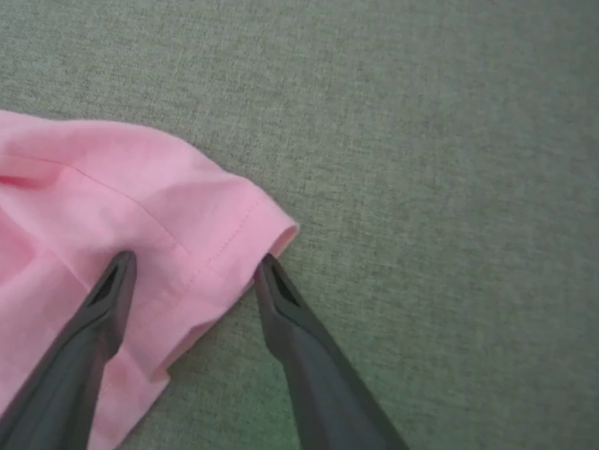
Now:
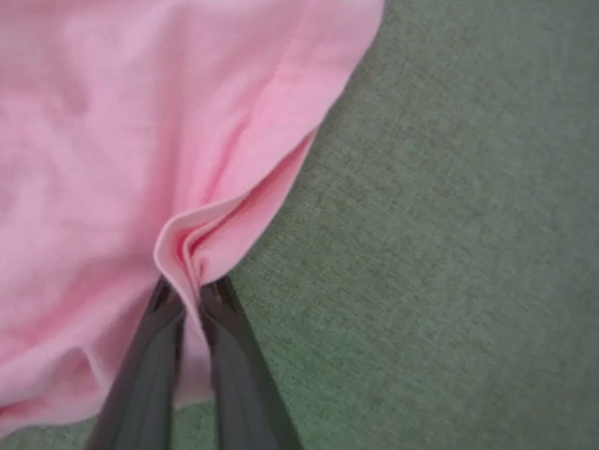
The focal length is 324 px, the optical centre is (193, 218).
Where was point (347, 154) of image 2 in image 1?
[144, 91]
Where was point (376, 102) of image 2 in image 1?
[161, 50]
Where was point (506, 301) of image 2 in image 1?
[334, 152]
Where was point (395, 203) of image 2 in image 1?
[195, 111]
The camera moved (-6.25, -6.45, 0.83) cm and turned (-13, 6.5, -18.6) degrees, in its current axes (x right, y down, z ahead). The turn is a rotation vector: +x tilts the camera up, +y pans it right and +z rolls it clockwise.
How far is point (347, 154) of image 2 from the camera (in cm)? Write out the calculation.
Same point in image 1: (144, 91)
Lens distortion: small
With the camera's turn undone = (144, 91) rotated by (13, -6.5, 18.6) degrees = (160, -24)
Shift in x = 160 − 347 = -187 px
Pixels from centre = 160 − 193 = -33 px
Depth = (focal length × move right − pixels from centre × move ahead) / shift = (324 × (-6.25) − (-33) × 0.83) / (-187) = (-2025 − (-27.39)) / (-187) = -1997.61 / (-187) = 10.7 cm
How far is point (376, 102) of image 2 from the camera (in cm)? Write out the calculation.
Same point in image 1: (161, 50)
Lens distortion: small
With the camera's turn undone = (161, 50) rotated by (13, -6.5, 18.6) degrees = (194, -67)
Shift in x = 194 − 376 = -182 px
Pixels from centre = 194 − 193 = 1 px
Depth = (focal length × move right − pixels from centre × move ahead) / shift = (324 × (-6.25) − 1 × 0.83) / (-182) = (-2025 − 0.83) / (-182) = -2025.83 / (-182) = 11.1 cm
